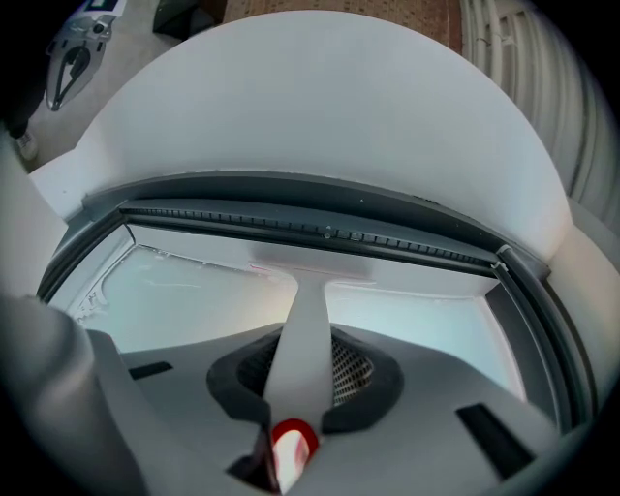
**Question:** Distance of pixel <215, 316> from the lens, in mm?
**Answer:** Looks like 141 millimeters.

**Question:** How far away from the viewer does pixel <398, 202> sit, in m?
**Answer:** Approximately 0.167 meters.

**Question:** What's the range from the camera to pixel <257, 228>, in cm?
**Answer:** The camera is 15.8 centimeters from pixel <257, 228>.

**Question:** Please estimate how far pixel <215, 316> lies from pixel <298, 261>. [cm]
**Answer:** Somewhere around 11.8 centimeters.

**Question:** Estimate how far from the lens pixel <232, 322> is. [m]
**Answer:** Depth: 0.140 meters.

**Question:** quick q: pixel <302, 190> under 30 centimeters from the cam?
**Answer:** yes

